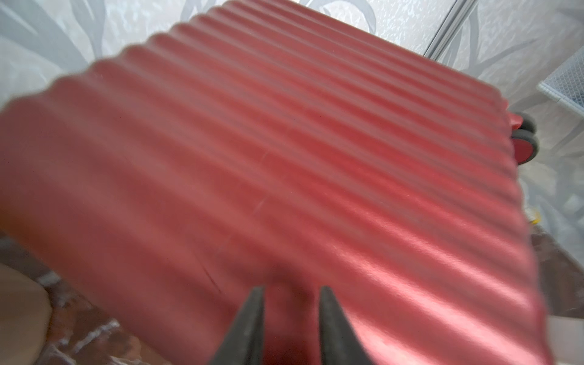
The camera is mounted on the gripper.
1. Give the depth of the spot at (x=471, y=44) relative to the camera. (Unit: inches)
21.5 inches
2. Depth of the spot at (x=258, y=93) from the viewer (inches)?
5.9 inches
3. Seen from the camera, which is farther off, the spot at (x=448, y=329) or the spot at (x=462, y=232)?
the spot at (x=462, y=232)
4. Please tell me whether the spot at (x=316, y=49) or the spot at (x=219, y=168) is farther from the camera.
the spot at (x=316, y=49)
